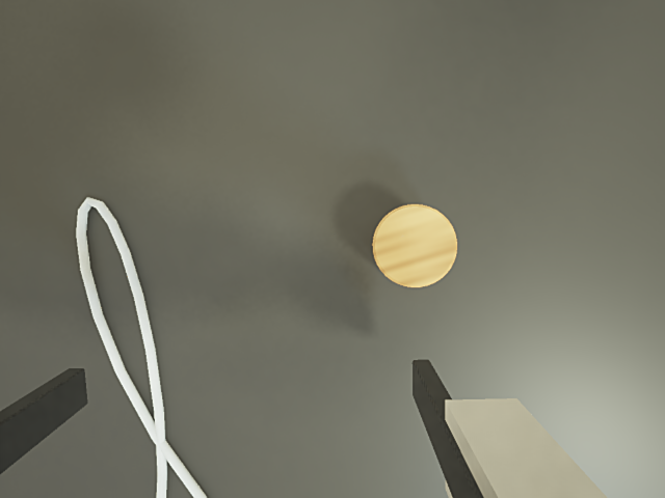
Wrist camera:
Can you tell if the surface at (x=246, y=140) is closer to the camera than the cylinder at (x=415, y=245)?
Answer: no
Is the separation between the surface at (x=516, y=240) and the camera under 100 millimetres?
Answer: no
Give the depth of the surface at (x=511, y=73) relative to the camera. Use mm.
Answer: 165 millimetres
